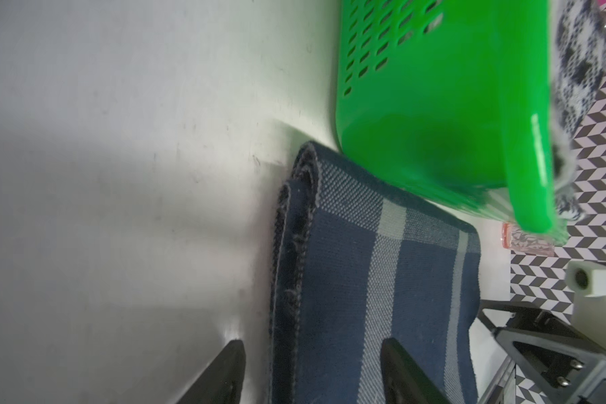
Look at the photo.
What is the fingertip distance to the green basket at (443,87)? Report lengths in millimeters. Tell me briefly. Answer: From the end effector fingertips to the green basket at (443,87) it is 112 millimetres.
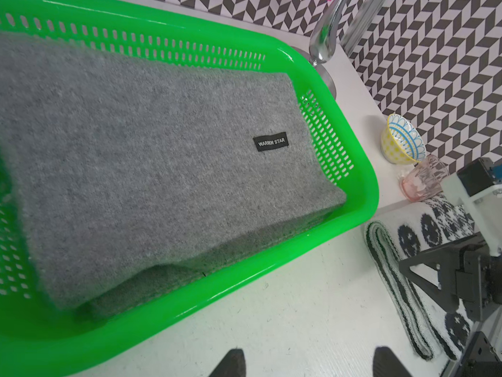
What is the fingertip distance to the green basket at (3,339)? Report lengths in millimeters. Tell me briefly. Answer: From the end effector fingertips to the green basket at (3,339) it is 139 millimetres.
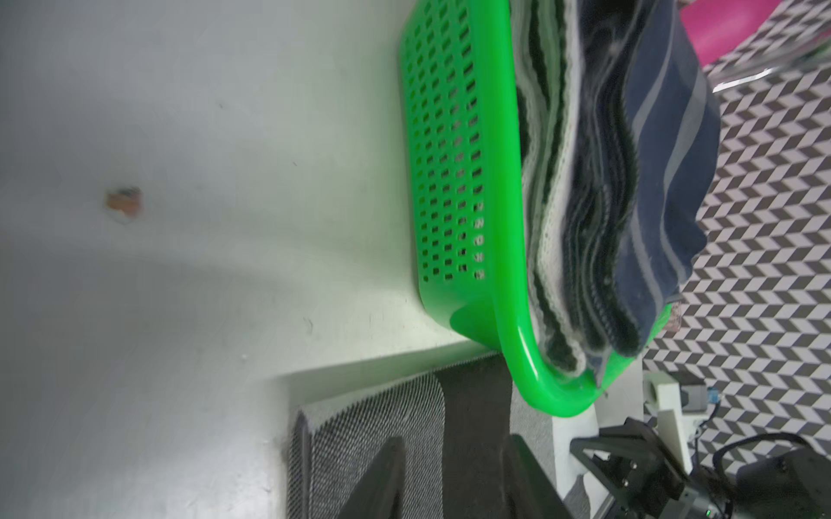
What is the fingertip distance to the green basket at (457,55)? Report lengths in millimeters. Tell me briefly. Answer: From the end effector fingertips to the green basket at (457,55) it is 153 millimetres.
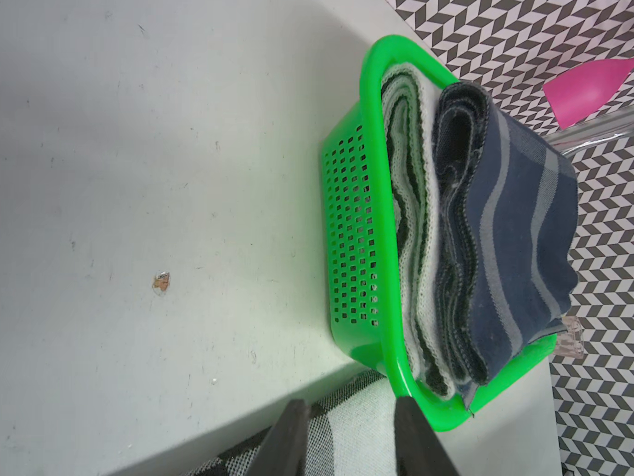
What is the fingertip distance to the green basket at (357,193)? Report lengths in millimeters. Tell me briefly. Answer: From the end effector fingertips to the green basket at (357,193) it is 146 millimetres.
